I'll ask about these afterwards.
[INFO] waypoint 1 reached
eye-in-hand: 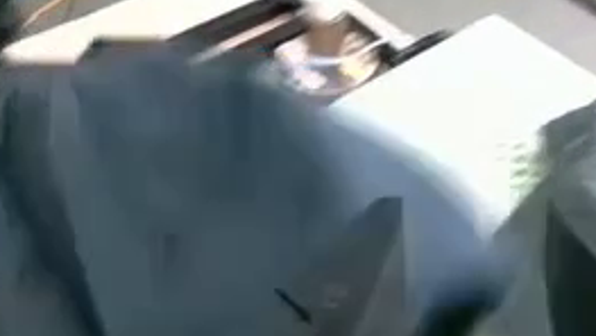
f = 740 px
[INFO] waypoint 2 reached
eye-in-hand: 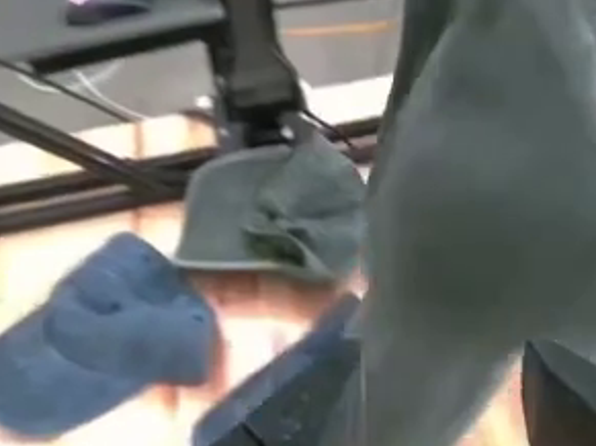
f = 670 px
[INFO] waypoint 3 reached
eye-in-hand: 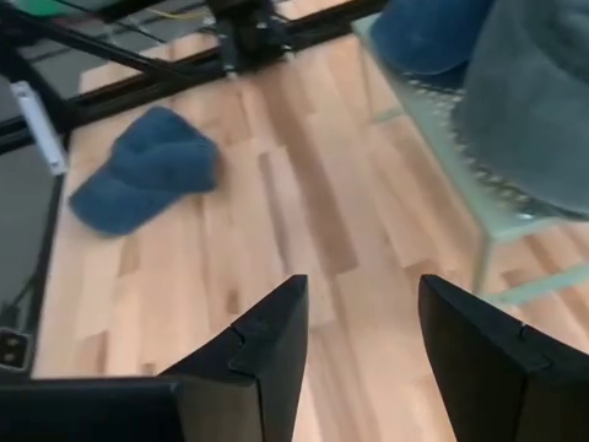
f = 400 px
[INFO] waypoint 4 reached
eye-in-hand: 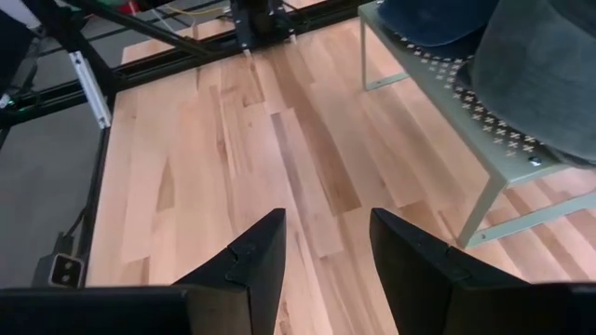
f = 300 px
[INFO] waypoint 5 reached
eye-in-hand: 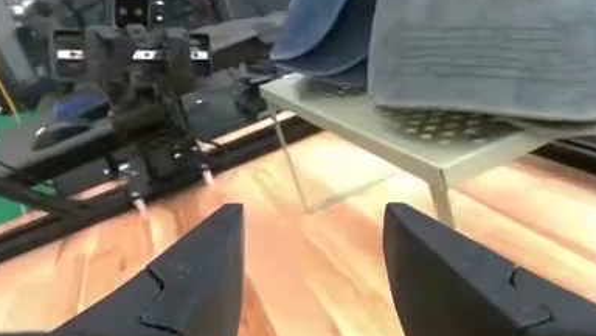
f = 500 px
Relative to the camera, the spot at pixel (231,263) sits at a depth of 0.086 m.
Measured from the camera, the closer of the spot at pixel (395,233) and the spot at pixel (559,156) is the spot at pixel (395,233).
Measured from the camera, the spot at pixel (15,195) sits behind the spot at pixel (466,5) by 0.431 m.
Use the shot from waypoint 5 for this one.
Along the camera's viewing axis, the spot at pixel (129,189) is 0.743 m out.
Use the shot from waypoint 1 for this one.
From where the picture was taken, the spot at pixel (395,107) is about 0.507 m away.
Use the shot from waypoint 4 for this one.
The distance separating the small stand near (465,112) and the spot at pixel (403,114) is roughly 0.215 m.
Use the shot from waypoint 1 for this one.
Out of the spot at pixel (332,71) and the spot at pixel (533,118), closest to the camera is the spot at pixel (533,118).
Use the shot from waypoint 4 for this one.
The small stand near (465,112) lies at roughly 0.289 m from the camera.
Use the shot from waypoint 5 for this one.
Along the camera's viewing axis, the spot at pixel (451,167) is 0.236 m out.
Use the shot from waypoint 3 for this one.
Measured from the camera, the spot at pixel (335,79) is 0.651 m away.
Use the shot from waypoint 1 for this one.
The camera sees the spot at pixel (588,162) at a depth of 0.398 m.
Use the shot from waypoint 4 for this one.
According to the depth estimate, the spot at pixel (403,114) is 0.500 m from the camera.
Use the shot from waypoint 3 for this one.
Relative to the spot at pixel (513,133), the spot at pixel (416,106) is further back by 0.096 m.
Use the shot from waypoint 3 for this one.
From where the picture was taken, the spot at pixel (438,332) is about 0.089 m away.
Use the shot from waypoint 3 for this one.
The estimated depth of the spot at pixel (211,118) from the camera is 0.674 m.
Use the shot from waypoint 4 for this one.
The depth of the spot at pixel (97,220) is 0.478 m.
